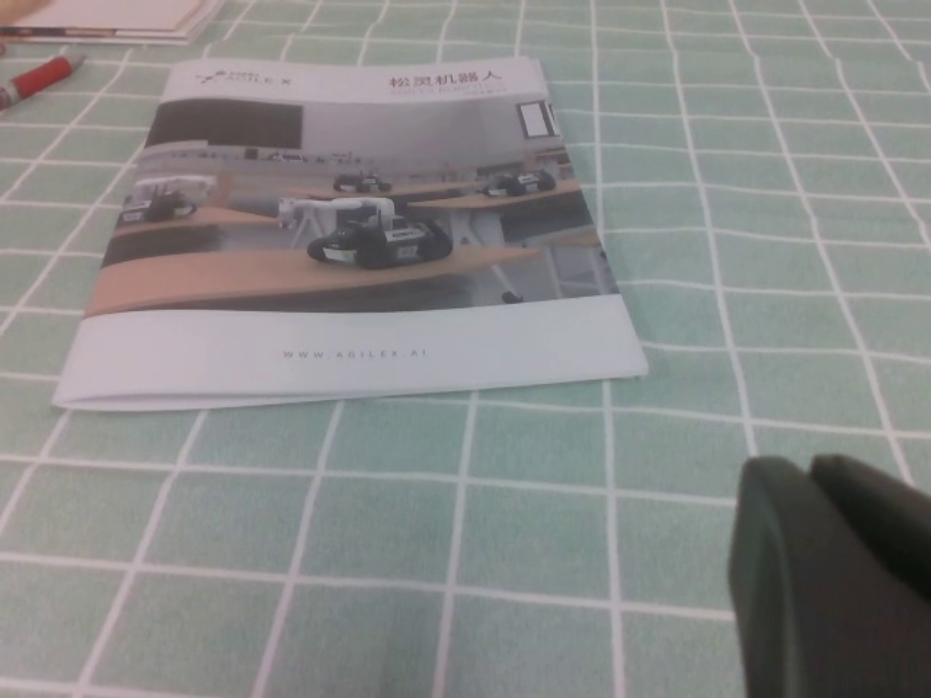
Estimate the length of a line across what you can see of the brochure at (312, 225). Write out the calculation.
Physical size ~ 21.2 cm
Edge pixels: (112, 239), (587, 208)
Apparent size = sqrt((587 - 112)**2 + (239 - 208)**2) = 476 px
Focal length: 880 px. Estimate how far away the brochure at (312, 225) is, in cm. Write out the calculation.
Depth = focal length * physical size / apparent size = 880 * 21.2 / 476 = 39.2 cm
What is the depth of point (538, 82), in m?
0.51
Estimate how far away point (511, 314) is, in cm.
35.2
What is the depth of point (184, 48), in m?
0.56
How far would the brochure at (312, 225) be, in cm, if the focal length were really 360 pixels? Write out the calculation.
Depth = focal length * physical size / apparent size = 360 * 21.2 / 476 = 16.0 cm
